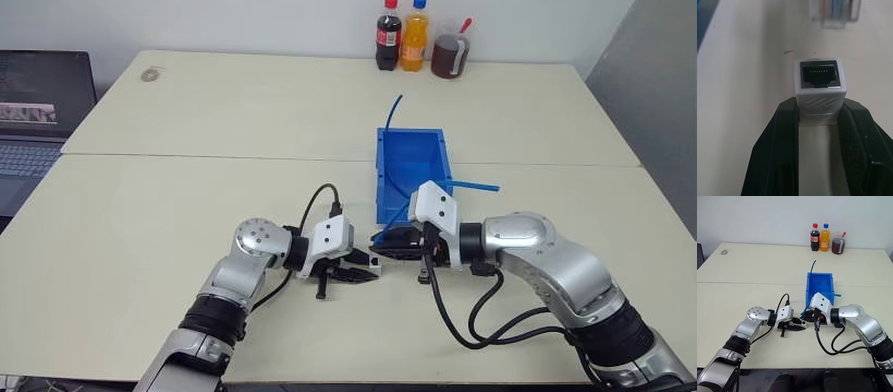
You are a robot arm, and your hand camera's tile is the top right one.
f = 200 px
To grasp the coupler seen at (820,90), what opening width is needed? Report lengths in centimeters.
Answer: 2 centimetres
At what distance from the camera does the coupler seen at (820,90) appear? Report lengths in centimeters.
Answer: 8 centimetres
